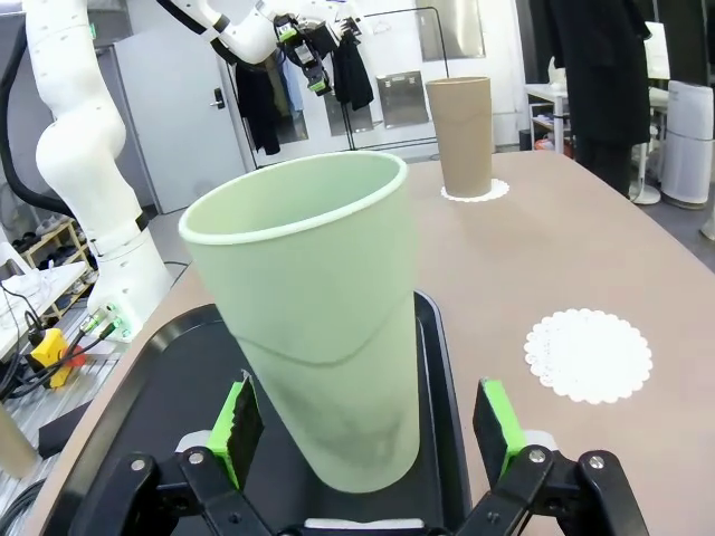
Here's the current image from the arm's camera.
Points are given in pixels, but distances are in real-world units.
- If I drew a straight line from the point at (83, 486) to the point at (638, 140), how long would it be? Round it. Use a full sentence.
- The point at (83, 486) and the point at (638, 140) are 2.1 meters apart.
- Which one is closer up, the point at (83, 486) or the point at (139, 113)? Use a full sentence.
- Of the point at (139, 113) and the point at (83, 486), the one nearer the lens is the point at (83, 486).
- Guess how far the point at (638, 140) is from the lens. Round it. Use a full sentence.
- The point at (638, 140) appears at a camera distance of 1.5 meters.
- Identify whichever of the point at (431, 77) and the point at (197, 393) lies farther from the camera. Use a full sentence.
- Between the point at (431, 77) and the point at (197, 393), the one lying at greater depth is the point at (431, 77).
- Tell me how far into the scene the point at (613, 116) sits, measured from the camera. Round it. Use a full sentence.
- The distance between the lens and the point at (613, 116) is 1.5 meters.
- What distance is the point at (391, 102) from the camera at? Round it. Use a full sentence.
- The camera sees the point at (391, 102) at a depth of 3.5 meters.
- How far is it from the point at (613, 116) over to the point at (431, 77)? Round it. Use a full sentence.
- As the crow flies, the point at (613, 116) to the point at (431, 77) is 2.3 meters.
